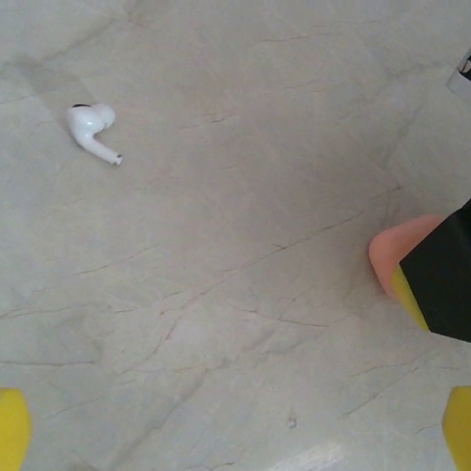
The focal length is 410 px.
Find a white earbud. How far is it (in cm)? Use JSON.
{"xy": [91, 124], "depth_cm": 19.6}
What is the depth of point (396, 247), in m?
0.231
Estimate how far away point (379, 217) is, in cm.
25.9
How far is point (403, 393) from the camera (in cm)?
24.3
